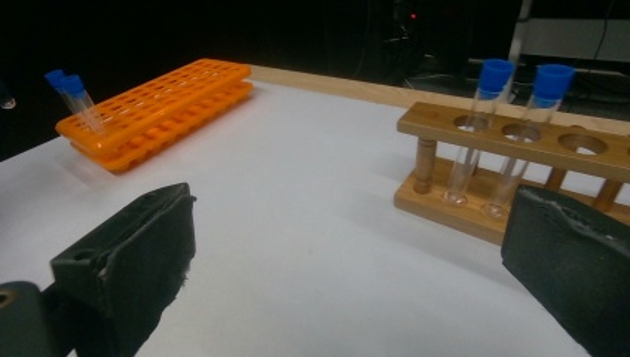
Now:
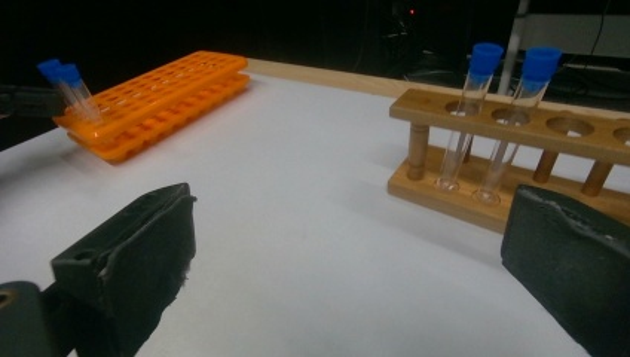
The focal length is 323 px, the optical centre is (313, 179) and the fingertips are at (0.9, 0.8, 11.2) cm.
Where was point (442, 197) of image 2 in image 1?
[449, 211]
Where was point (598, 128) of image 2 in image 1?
[611, 146]
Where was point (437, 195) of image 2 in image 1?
[445, 209]
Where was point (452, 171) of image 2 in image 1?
[460, 185]
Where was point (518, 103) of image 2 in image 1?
[529, 119]
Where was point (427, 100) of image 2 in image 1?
[435, 114]
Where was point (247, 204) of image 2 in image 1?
[250, 215]
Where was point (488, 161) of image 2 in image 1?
[497, 174]
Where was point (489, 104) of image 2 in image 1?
[499, 120]
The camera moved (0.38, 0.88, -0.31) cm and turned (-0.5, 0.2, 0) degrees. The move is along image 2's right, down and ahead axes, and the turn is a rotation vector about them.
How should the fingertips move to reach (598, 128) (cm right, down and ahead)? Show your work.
Match in image 1: (611, 146)
Lens distortion: small
With the camera's turn undone = (611, 146) rotated by (0.5, -0.2, 0) degrees = (609, 143)
Shift in y = 143 - 128 = 15 px
Pixels from centre = 143 - 179 = -36 px
Depth = (focal length * move down - pixels from centre * move ahead) / shift = (323 * 0.88 - (-36) * (-0.31)) / 15 = (284.24 - 11.16) / 15 = 273.08 / 15 = 18.2 cm
Right of the camera = (x - centre x) * depth / focal length = (598 - 313) * 18.2 / 323 = 16.1 cm
Down from the camera = (y - centre y) * depth / focal length = (128 - 179) * 18.2 / 323 = -2.9 cm
From the fingertips = (right, down, depth) - fingertips = (16.1, -2.9, 18.2) - (0.9, 0.8, 11.2) = (15.2, -3.7, 7.0) cm
Between the fingers? no
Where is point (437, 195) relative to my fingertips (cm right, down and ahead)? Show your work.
Match in image 1: (445, 209)
Lens distortion: small
With the camera's turn undone = (445, 209) rotated by (0.5, -0.2, 0) degrees = (444, 206)
Shift in y = 206 - 195 = 11 px
Pixels from centre = 206 - 179 = 27 px
Depth = (focal length * move down - pixels from centre * move ahead) / shift = (323 * 0.88 - 27 * (-0.31)) / 11 = (284.24 - (-8.37)) / 11 = 292.61 / 11 = 26.6 cm
Right of the camera = (x - centre x) * depth / focal length = (437 - 313) * 26.6 / 323 = 10.2 cm
Down from the camera = (y - centre y) * depth / focal length = (195 - 179) * 26.6 / 323 = 1.3 cm
From the fingertips = (right, down, depth) - fingertips = (10.2, 1.3, 26.6) - (0.9, 0.8, 11.2) = (9.3, 0.5, 15.4) cm
Between the fingers? no
